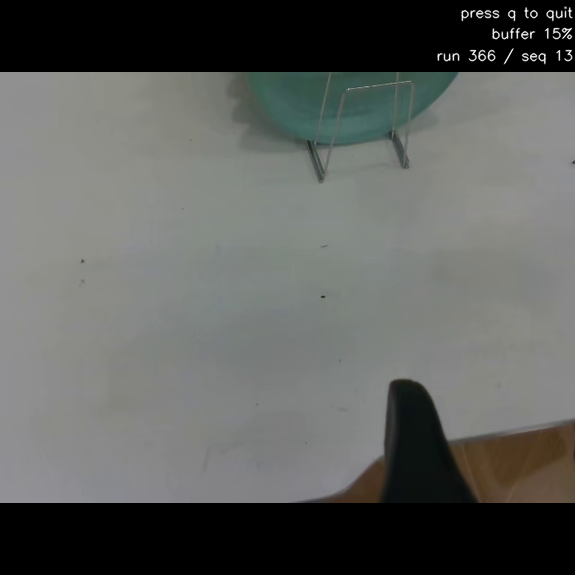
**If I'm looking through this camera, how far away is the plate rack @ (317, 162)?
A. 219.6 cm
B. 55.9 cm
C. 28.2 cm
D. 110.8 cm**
B. 55.9 cm

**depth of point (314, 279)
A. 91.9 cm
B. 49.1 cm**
B. 49.1 cm

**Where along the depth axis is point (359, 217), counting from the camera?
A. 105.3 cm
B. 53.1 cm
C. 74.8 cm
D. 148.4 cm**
B. 53.1 cm

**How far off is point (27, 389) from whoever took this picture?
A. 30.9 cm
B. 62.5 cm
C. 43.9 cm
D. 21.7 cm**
C. 43.9 cm

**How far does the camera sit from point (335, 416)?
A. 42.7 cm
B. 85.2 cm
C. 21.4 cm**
A. 42.7 cm

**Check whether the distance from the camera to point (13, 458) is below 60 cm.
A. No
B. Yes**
B. Yes

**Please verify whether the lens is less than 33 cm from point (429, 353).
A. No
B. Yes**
A. No

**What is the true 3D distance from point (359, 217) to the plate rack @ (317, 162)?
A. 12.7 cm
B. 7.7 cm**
B. 7.7 cm

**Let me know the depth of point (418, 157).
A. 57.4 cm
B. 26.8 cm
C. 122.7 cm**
A. 57.4 cm

